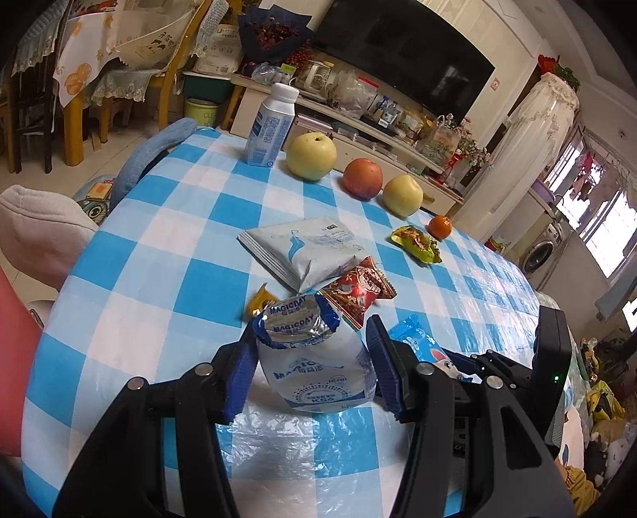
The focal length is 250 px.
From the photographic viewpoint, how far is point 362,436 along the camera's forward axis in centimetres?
15.2

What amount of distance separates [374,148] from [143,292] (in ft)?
4.933

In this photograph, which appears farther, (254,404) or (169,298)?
(169,298)

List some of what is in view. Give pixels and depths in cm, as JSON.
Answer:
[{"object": "opened white-and-blue Magicday pouch", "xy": [319, 366], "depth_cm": 10.1}]

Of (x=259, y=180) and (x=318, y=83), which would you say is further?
(x=318, y=83)

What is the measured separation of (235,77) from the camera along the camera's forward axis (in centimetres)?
95.4

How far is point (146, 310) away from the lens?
149 millimetres

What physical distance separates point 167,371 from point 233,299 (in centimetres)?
8.1

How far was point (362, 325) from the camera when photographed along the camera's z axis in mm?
223

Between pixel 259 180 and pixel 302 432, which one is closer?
pixel 302 432

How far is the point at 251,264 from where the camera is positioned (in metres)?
0.224

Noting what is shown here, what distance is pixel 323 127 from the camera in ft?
3.942

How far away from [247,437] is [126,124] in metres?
1.801

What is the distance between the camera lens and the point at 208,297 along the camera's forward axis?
0.183 metres

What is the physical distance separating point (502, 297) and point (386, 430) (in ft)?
1.642

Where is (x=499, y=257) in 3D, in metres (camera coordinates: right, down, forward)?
(0.651, -0.011, 0.680)

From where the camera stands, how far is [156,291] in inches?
6.40

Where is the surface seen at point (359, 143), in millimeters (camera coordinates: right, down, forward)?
(265, -694, 1322)
